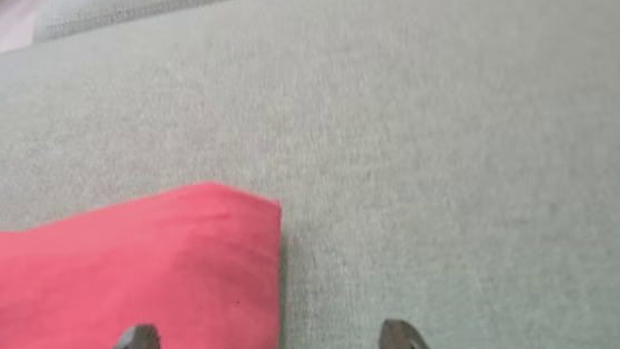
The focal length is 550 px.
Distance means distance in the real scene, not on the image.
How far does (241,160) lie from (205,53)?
0.118 meters

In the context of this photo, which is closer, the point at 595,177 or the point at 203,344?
the point at 203,344

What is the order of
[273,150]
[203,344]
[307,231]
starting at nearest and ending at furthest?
[203,344] < [307,231] < [273,150]

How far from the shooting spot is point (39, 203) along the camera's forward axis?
23.6 centimetres

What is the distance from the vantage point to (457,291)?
17.0 cm

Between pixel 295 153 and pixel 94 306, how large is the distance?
0.117 meters

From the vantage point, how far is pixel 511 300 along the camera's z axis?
166 millimetres

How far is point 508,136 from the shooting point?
22.0 cm

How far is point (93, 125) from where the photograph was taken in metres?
0.281

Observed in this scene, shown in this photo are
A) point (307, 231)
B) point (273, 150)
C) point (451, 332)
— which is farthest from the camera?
point (273, 150)

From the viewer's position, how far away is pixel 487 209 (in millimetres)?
193

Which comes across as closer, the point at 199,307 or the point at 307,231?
the point at 199,307

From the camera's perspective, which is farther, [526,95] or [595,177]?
[526,95]

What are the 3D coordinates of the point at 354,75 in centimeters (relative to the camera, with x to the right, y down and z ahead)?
(2.1, -4.6, 27.3)

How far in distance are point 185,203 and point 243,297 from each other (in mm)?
37

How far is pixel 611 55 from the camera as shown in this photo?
0.841 ft

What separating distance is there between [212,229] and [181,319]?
0.034 metres

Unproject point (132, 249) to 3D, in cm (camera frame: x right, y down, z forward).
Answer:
(-4.9, 2.1, 14.9)

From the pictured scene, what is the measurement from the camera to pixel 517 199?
19.4 cm

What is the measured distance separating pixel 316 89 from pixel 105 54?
0.166m

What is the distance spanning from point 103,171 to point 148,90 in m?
0.069

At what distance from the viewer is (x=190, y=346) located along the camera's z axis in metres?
0.128

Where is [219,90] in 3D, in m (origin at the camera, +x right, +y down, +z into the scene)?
(-0.046, -0.042, 0.286)
